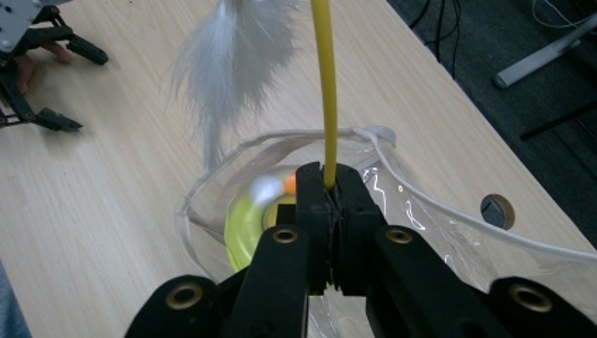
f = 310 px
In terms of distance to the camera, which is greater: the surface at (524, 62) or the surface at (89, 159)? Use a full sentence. Between the surface at (89, 159) and the surface at (524, 62), the one that lies farther from the camera is the surface at (524, 62).
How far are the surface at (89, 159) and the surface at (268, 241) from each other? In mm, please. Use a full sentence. The real-world distance between the surface at (89, 159) and the surface at (268, 241) is approximately 370 mm.
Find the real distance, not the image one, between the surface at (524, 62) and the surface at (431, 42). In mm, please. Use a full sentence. Going straight from the surface at (524, 62) to the surface at (431, 42) covers 382 mm.
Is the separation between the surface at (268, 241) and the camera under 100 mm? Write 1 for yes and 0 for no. 1
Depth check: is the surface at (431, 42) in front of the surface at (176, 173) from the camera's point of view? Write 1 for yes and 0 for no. 0
